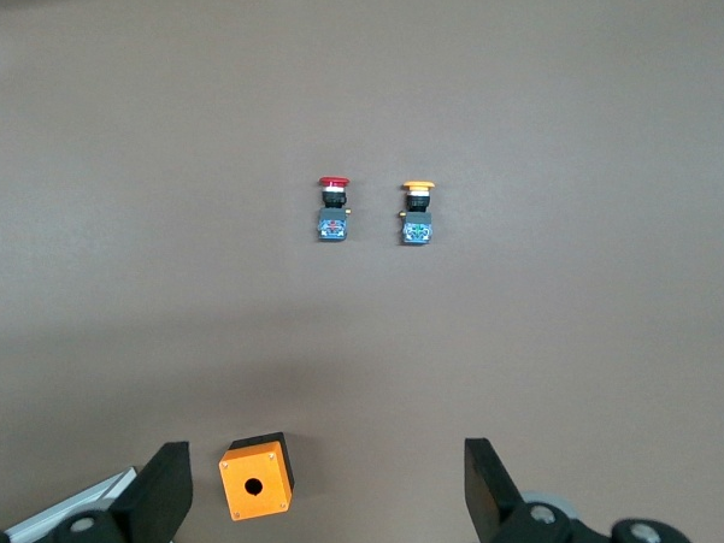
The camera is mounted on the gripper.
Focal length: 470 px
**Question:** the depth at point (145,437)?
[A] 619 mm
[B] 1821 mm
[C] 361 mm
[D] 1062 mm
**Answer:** [A]

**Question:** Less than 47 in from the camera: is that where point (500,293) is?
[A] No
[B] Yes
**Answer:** [B]

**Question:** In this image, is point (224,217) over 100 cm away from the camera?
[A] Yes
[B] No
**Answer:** [B]

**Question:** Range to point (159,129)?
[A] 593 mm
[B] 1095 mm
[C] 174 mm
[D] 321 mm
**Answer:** [A]

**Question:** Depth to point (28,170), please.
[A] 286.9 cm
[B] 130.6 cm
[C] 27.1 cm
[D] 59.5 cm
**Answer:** [D]

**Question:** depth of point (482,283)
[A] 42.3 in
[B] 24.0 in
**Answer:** [B]

